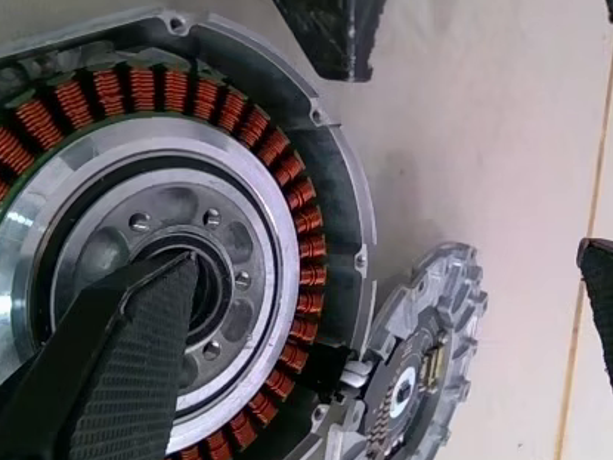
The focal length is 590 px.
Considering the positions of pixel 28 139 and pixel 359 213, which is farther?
pixel 359 213

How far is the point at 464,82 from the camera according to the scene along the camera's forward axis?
0.641ft

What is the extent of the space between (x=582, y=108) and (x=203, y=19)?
0.213m

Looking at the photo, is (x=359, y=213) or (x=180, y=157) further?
(x=359, y=213)

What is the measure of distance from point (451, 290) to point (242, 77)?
9.3 centimetres

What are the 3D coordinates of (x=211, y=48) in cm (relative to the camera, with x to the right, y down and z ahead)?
(-1.8, -3.5, 11.2)

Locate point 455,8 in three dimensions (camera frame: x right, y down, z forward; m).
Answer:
(0.049, -0.073, 0.187)

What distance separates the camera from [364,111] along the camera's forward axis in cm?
16.2

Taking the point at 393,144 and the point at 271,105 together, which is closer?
the point at 271,105

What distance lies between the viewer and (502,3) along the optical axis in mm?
207

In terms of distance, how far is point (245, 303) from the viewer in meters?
0.121

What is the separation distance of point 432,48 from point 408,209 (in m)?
0.051

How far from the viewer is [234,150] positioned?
114 mm

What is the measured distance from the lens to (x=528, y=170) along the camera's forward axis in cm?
23.2

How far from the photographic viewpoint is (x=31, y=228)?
0.093 metres

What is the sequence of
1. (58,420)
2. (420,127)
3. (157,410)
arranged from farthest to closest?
(420,127) > (157,410) > (58,420)

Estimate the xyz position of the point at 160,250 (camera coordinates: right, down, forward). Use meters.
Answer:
(-0.027, 0.004, 0.107)

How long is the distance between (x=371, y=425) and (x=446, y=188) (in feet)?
0.276

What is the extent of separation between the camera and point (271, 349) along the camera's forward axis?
126mm

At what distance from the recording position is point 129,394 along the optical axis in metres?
0.072

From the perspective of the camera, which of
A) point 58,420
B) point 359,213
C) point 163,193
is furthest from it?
point 359,213
